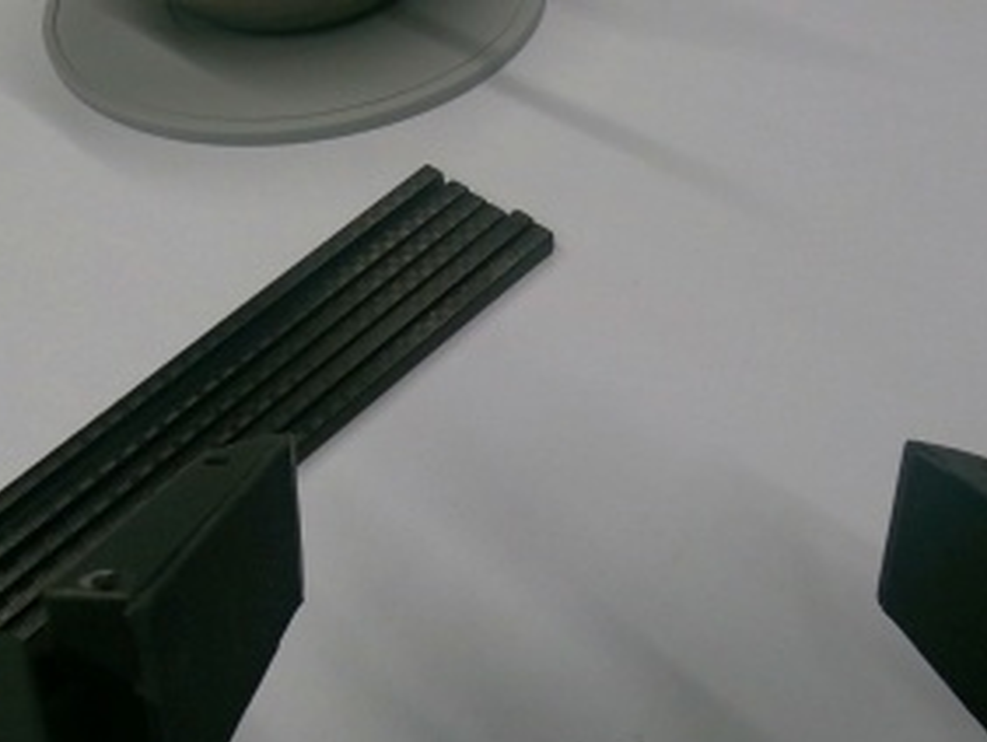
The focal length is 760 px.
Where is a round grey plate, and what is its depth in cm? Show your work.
Position in the image: (201, 82)
Edges: (57, 71), (491, 71)
Apparent size = 491 - 57 = 434 px
True size ≈ 12.7 cm
Distance = focal length × true size / apparent size = 760 × 12.7 / 434 = 22.2 cm
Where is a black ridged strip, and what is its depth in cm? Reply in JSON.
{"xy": [299, 358], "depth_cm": 16.1}
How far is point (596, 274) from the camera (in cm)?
17.9
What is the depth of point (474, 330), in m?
0.170
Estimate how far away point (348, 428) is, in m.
0.156
